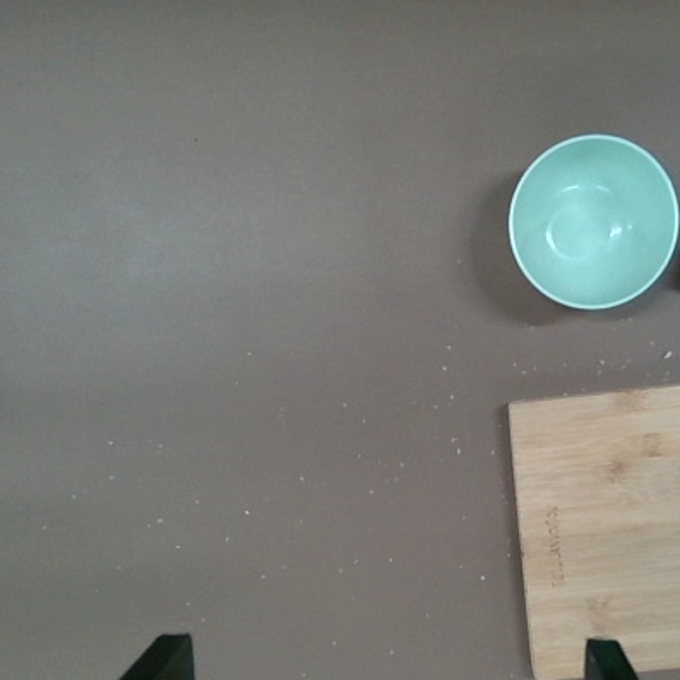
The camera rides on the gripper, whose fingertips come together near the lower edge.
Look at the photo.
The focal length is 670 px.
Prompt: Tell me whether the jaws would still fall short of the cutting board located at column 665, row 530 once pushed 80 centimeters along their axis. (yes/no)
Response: No

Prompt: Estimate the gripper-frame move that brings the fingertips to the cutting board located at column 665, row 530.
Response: Go 7.8 inches to the right, 3.0 inches down and 14.3 inches forward.

